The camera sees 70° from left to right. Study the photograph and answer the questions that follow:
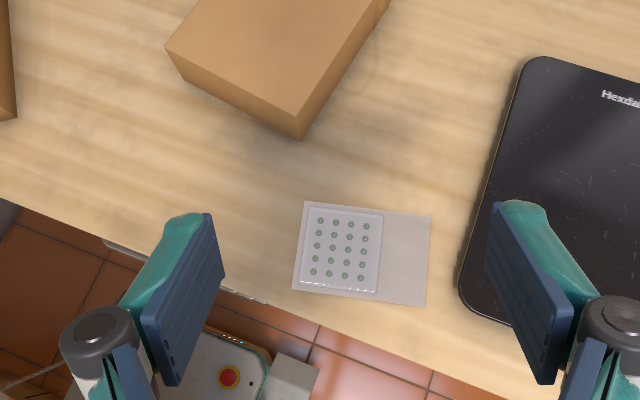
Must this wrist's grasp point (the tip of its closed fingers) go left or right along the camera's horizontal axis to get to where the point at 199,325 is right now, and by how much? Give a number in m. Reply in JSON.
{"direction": "left", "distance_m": 0.042}

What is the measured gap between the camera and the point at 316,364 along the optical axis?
1.140 m

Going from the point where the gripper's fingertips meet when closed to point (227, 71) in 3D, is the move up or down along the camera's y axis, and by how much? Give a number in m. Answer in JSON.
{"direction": "up", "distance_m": 0.111}

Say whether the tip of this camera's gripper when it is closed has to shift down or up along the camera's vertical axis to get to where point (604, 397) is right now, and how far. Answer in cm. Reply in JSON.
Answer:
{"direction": "down", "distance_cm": 1.8}

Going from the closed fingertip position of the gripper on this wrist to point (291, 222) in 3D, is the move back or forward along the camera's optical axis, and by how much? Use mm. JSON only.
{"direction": "forward", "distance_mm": 222}

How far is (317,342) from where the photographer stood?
3.787 feet

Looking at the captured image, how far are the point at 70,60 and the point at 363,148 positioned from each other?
27.3 centimetres

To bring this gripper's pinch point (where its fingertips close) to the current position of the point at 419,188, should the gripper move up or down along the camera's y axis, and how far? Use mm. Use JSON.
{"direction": "up", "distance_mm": 24}

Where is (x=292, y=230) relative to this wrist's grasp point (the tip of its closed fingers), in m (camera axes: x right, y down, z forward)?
(-0.031, 0.009, 0.221)

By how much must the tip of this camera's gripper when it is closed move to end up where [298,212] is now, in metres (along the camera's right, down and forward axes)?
(-0.026, -0.005, 0.225)

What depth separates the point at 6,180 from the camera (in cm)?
37.5

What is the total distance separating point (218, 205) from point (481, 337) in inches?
8.79

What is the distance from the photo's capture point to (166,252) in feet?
0.392

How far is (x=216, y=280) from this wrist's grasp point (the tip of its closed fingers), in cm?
4.2

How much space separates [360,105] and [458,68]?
0.092 m

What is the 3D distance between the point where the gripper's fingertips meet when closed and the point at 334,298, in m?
0.214

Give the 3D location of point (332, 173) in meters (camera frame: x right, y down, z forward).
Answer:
(0.010, -0.022, 0.368)

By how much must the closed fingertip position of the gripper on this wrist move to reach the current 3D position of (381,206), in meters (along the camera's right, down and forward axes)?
(0.040, -0.010, 0.224)

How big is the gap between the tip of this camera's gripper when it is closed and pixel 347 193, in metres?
0.229

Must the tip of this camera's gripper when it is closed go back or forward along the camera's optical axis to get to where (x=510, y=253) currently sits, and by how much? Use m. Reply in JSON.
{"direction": "back", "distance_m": 0.019}
